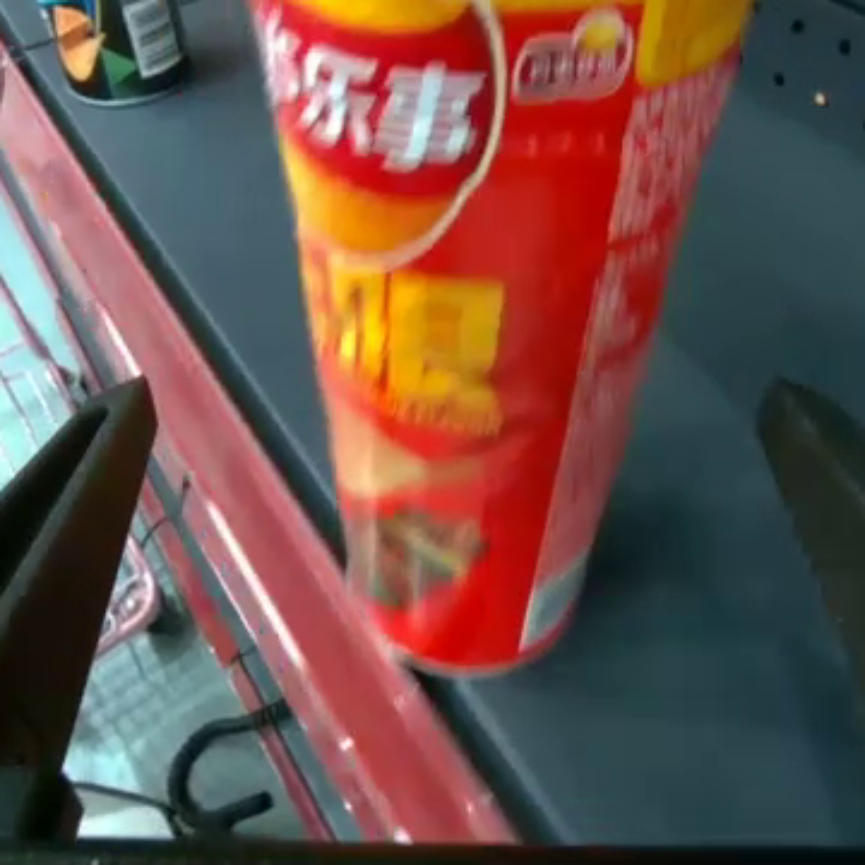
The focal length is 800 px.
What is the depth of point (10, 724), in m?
0.078
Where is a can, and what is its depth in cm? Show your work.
Position in the image: (114, 70)
Endpoints: (58, 52), (186, 52)
Size in pixels = 186 - 58 = 128 px
True size ~ 6.0 cm
Depth = focal length * true size / size in pixels = 800 * 6.0 / 128 = 37.5 cm
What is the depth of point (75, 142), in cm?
38.4
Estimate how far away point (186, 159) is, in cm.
35.3
